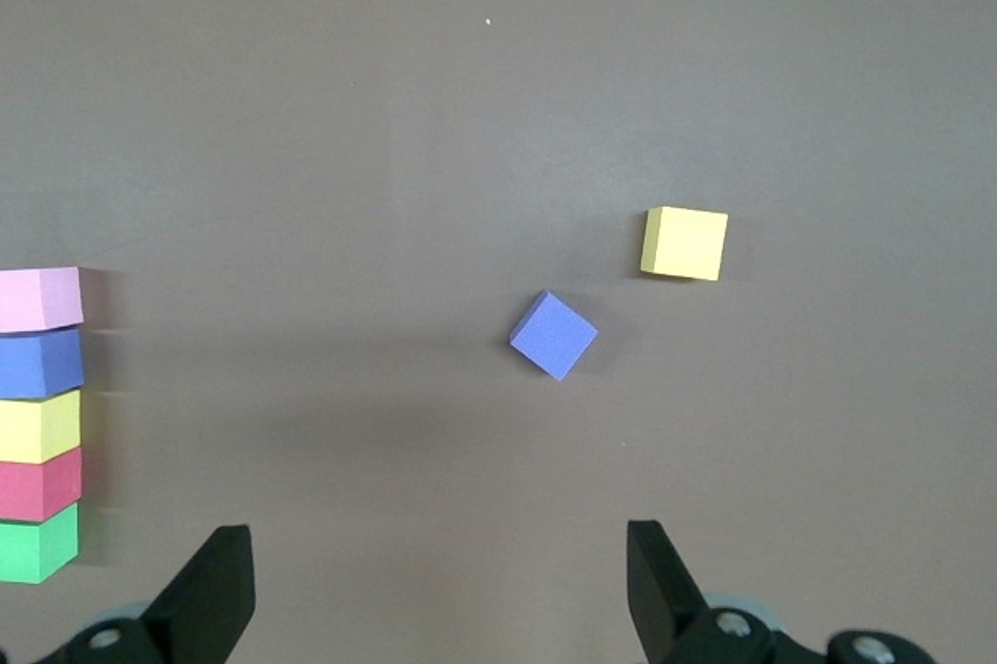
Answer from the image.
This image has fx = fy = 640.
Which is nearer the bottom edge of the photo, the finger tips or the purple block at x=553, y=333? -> The finger tips
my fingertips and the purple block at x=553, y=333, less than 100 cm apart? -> Yep
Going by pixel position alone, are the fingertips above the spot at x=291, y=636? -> Yep
